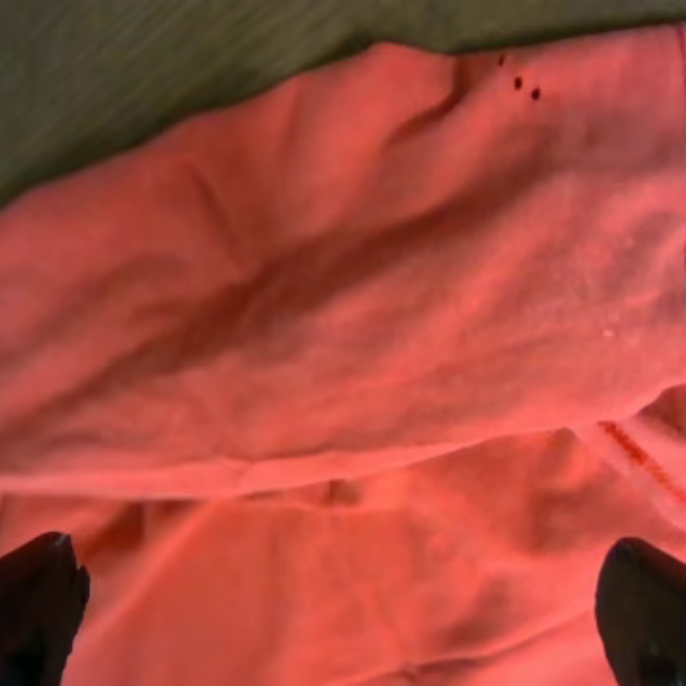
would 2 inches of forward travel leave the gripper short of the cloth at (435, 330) Yes.
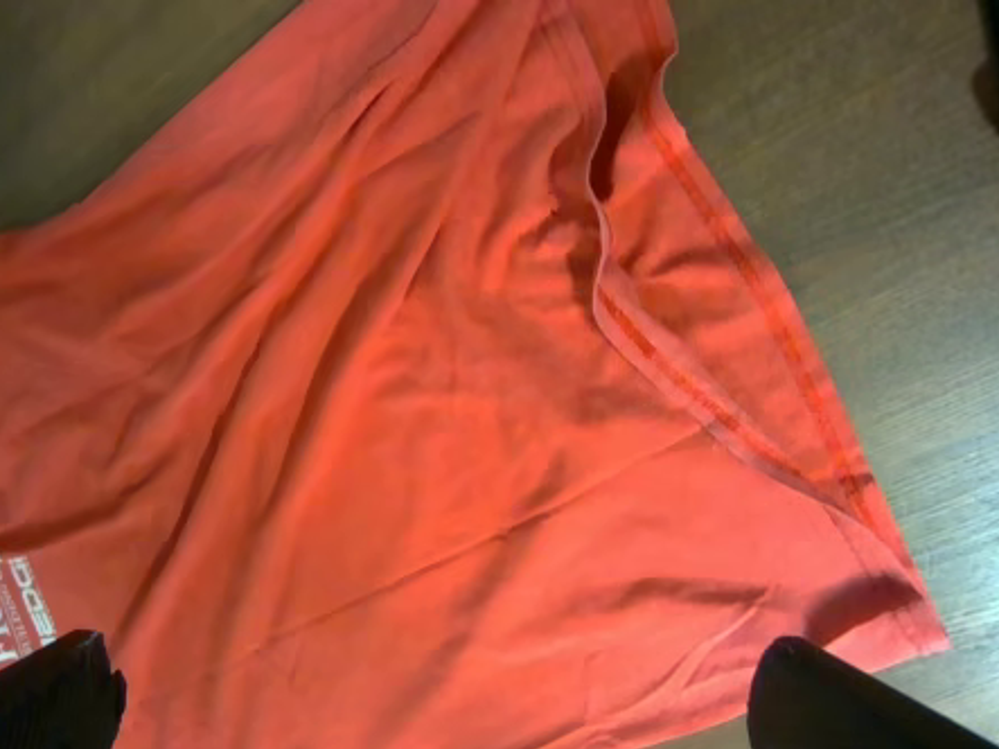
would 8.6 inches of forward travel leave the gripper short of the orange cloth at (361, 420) Yes.
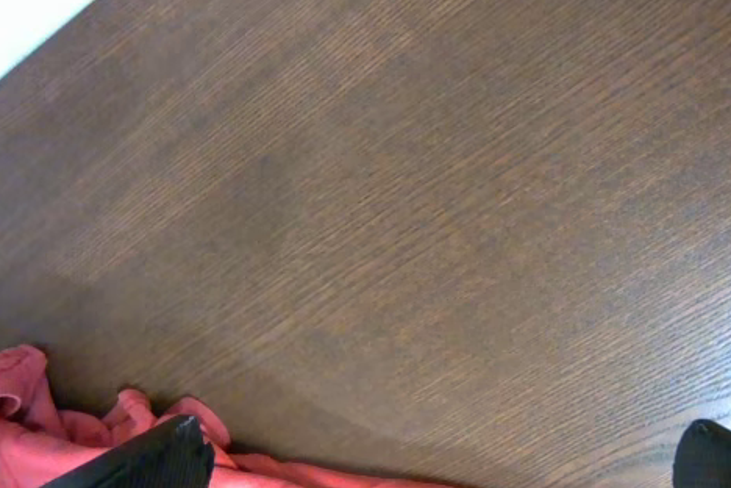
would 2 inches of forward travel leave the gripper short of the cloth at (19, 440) Yes.
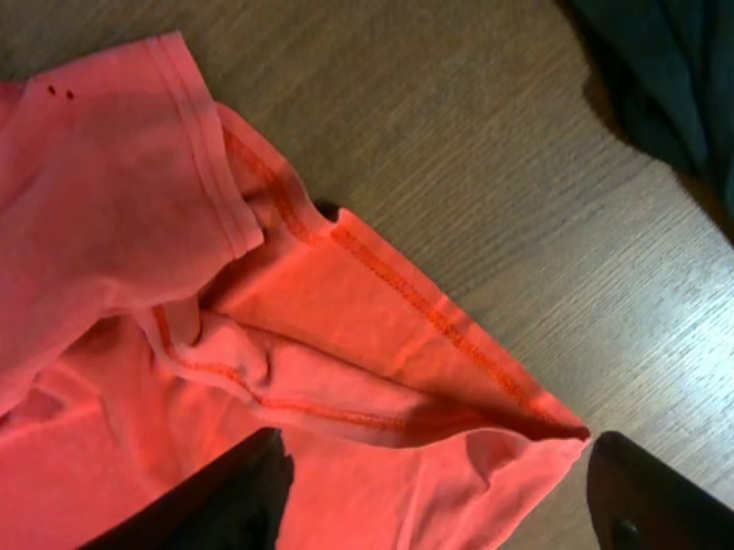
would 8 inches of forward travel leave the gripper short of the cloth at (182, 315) No.
